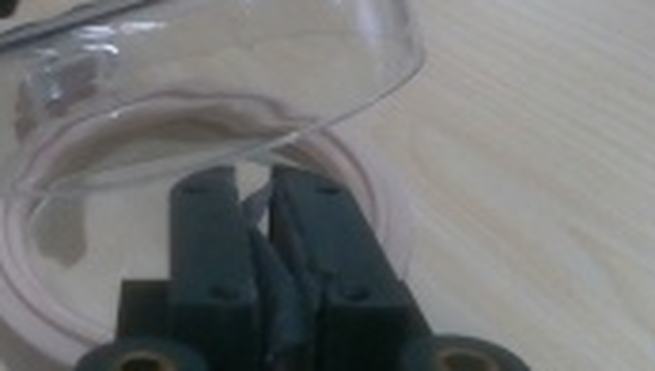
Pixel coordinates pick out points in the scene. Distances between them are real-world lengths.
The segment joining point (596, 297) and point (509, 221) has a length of 3.7 centimeters.
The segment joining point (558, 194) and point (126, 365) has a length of 25.3 centimeters.
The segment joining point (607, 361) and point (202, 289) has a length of 19.9 centimeters.
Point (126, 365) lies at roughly 6.7 centimeters from the camera.
